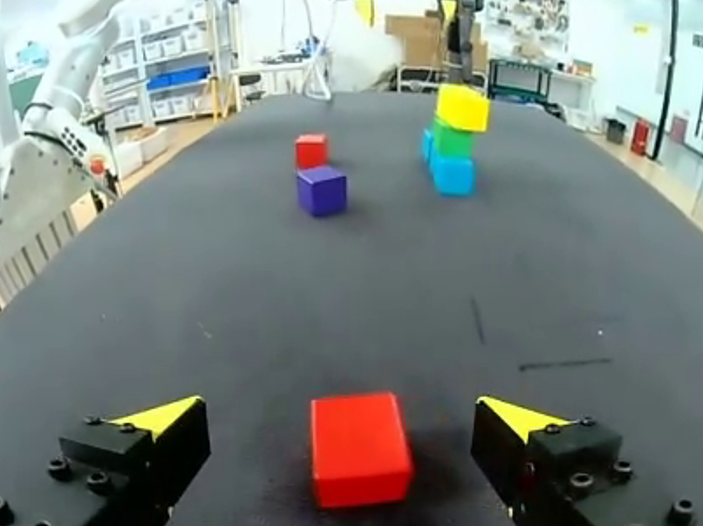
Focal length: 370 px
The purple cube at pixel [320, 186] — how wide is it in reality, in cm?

3.7

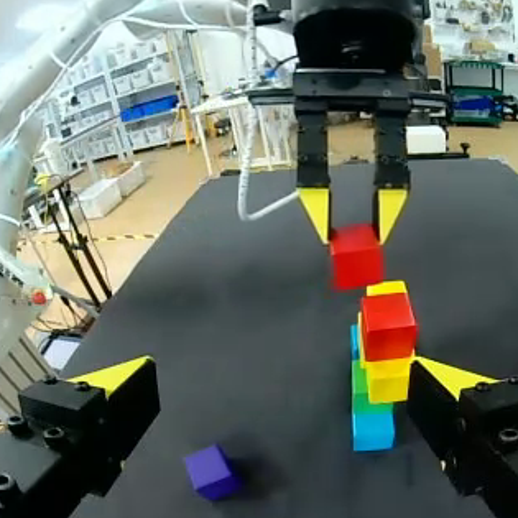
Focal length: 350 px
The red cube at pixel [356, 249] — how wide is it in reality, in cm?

3.1

